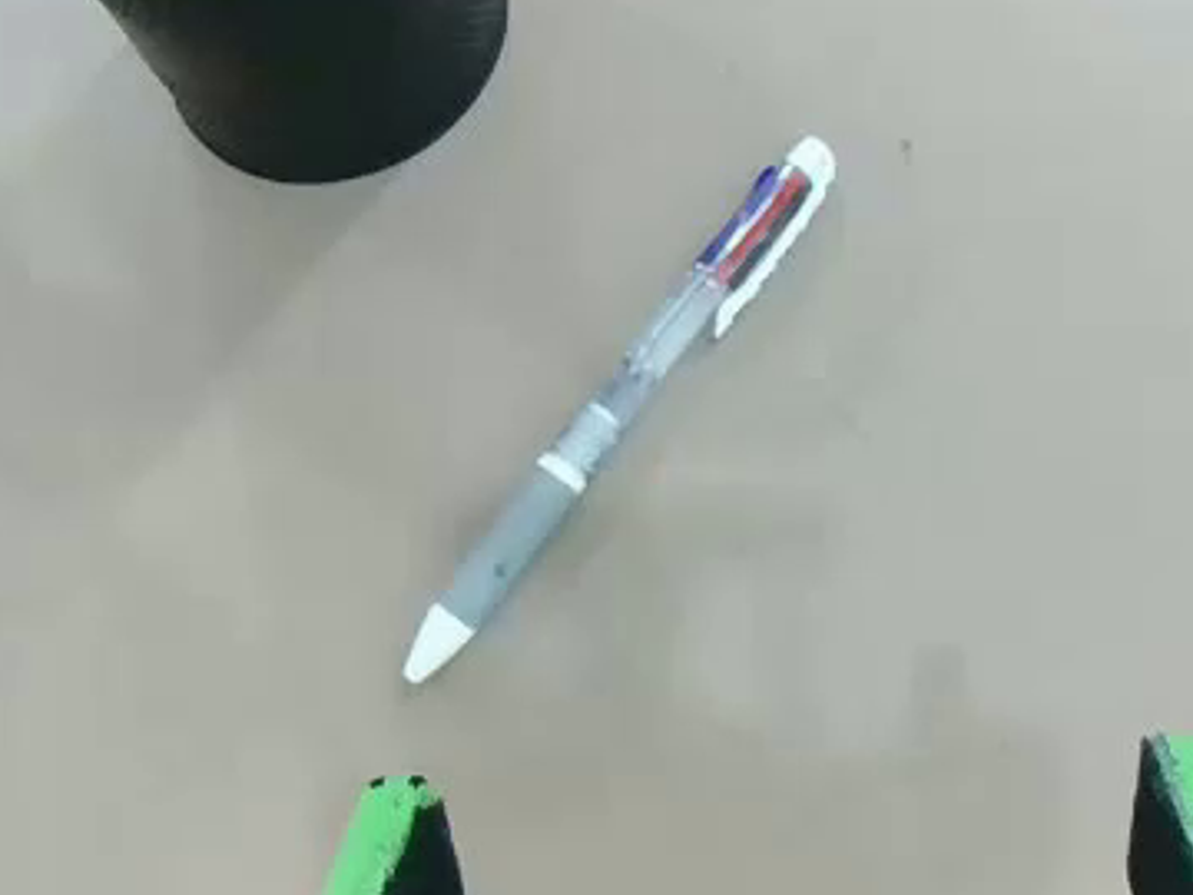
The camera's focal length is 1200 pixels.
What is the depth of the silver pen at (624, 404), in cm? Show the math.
True size ≈ 14.3 cm
Endpoints: (408, 680), (828, 146)
Size in pixels = √((828 − 408)² + (680 − 146)²) = 679 px
Depth = focal length × true size ÷ size in pixels = 1200 × 14.3 ÷ 679 = 25.3 cm
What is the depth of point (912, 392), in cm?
25.8
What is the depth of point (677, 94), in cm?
25.6
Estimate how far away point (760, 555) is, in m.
0.250
